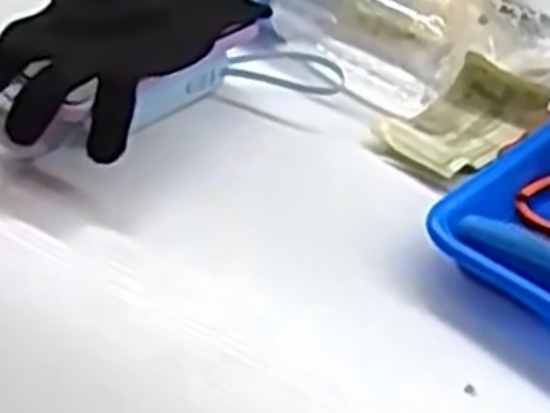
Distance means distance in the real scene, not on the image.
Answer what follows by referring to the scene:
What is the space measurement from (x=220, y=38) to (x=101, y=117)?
10.4 centimetres

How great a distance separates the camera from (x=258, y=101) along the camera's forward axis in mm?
690

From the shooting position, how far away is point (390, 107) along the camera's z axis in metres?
0.72

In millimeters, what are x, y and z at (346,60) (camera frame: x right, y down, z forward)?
(49, -100, 742)

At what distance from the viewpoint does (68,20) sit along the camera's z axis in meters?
0.65

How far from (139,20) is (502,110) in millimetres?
241

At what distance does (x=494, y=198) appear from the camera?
2.007 ft

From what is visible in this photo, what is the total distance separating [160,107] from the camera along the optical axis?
667mm

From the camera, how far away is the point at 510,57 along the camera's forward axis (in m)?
0.76

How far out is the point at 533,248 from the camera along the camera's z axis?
1.862 ft

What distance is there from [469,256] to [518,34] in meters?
0.26

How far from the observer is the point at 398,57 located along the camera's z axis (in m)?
0.74

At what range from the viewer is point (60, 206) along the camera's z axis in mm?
607

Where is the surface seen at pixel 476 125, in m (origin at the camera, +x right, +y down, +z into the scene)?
(0.129, -0.052, 0.701)

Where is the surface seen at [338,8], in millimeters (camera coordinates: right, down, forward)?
(45, -139, 761)
